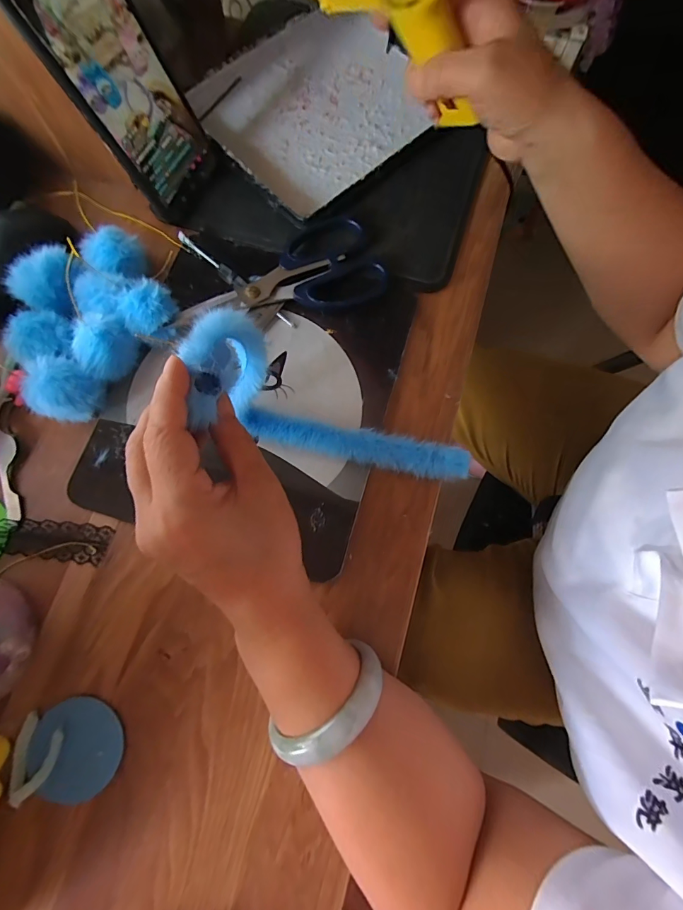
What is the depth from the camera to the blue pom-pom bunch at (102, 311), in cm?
30.3
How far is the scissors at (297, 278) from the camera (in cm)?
32.4
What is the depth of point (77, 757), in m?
0.24
